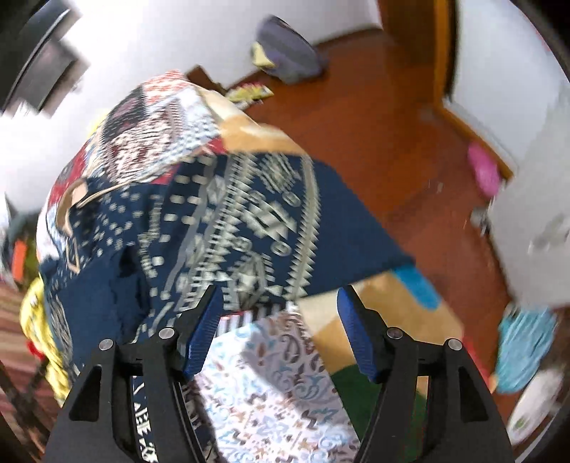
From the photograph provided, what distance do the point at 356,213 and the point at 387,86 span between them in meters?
1.117

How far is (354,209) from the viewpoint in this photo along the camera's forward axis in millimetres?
192

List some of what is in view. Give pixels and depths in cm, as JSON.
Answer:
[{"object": "reddish wooden floor", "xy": [374, 125], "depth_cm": 77.2}, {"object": "quilt", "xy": [270, 385], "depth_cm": 10.8}]

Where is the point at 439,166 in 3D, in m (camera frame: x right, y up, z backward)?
(0.598, 0.255, -0.613)

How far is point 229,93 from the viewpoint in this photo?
3.723 feet

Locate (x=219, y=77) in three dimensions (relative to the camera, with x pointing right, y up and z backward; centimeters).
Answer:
(-37.6, 103.3, -111.8)

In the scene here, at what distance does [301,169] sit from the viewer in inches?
8.10

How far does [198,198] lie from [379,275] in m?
0.164

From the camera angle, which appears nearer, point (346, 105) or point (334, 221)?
point (334, 221)

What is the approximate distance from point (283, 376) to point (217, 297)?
0.209 ft

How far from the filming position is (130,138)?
1.271 feet

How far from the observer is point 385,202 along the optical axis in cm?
64.5

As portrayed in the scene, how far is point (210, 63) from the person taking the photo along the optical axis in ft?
3.313

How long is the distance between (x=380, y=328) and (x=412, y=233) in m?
0.634

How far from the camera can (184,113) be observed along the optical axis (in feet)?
1.162

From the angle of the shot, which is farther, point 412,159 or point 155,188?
point 412,159

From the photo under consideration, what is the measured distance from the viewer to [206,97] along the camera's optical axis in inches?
14.86

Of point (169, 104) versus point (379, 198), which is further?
point (379, 198)
